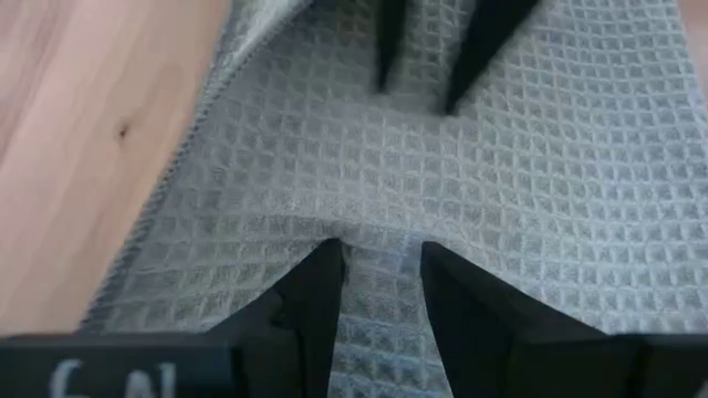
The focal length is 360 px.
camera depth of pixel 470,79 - 12 cm
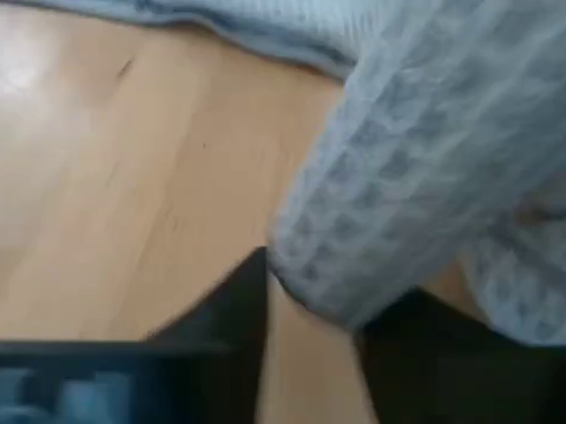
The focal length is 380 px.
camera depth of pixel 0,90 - 21 cm
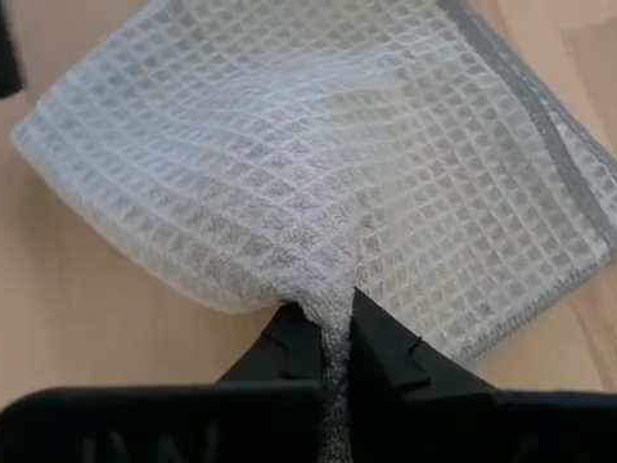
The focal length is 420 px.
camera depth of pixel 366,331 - 8 cm
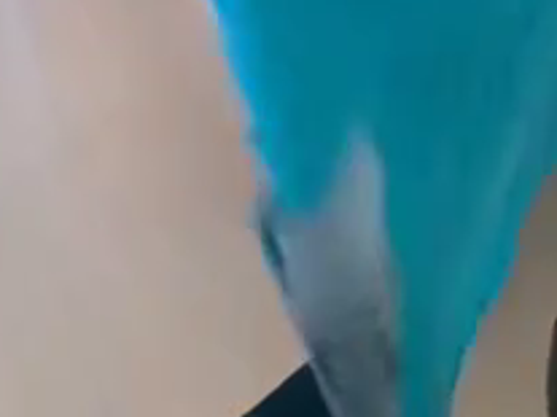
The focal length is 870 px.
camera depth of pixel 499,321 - 20 cm
